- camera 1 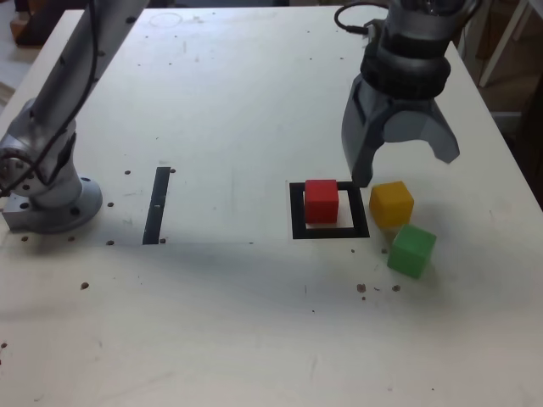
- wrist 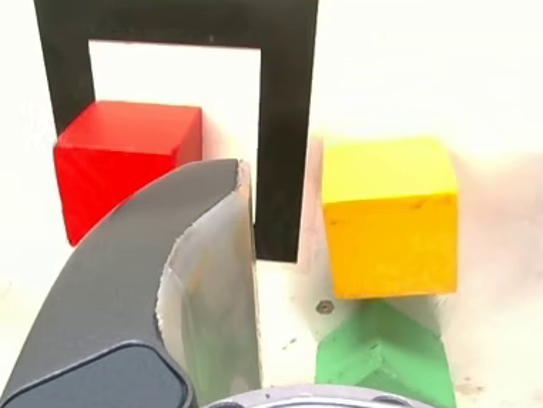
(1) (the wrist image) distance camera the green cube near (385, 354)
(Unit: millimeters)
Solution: 211
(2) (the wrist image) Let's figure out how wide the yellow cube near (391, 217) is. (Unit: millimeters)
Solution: 40
